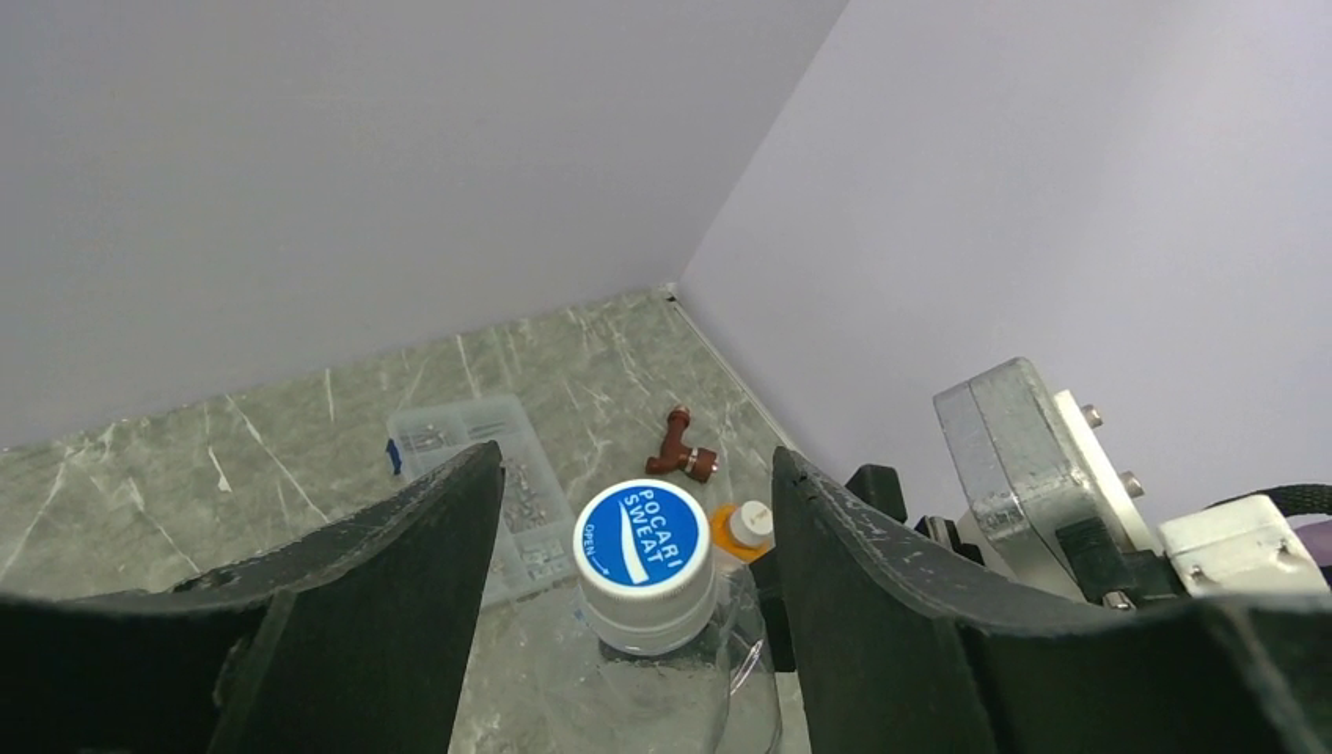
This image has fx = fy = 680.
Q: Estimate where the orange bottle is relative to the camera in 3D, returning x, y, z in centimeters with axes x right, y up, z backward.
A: [5.9, -10.7, -51.3]
